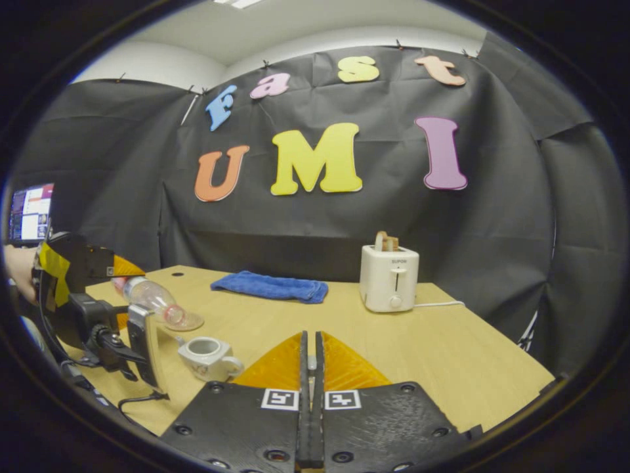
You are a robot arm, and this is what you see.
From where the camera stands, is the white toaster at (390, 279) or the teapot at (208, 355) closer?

The teapot.

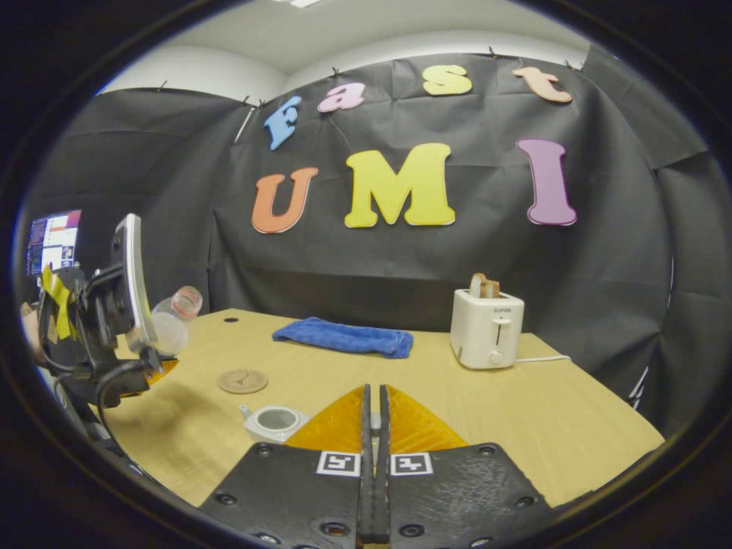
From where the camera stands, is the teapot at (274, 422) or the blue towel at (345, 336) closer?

The teapot.

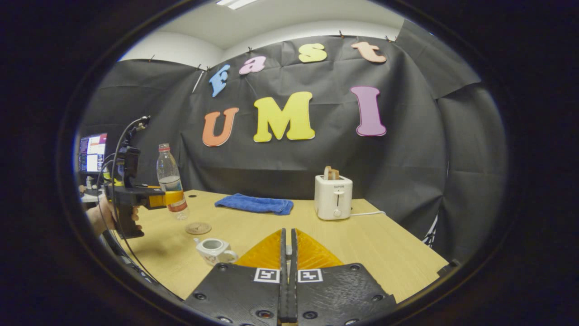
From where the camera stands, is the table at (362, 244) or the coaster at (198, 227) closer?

The table.

